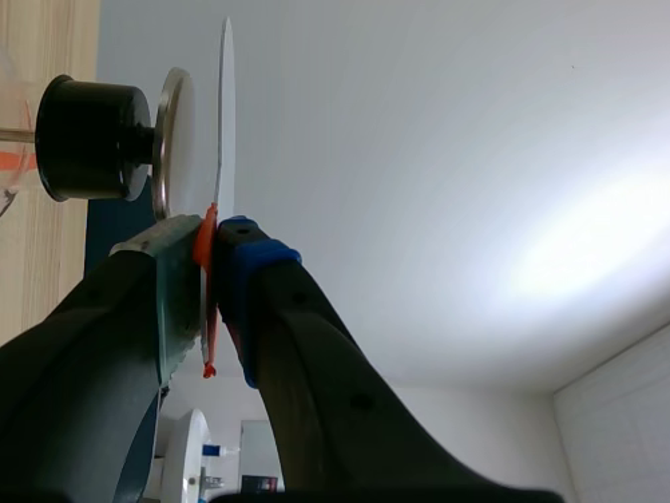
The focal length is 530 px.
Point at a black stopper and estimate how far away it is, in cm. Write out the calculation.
Pixel: (91, 134)
Opposite edges: (94, 83), (94, 198)
Span in the image = 198 − 83 = 115 px
Physical span ≈ 3.5 cm
Depth = focal length × physical span / span in the image = 530 × 3.5 / 115 = 16.1 cm
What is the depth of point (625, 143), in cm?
128.3
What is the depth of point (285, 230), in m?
1.680
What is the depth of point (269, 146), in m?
1.377
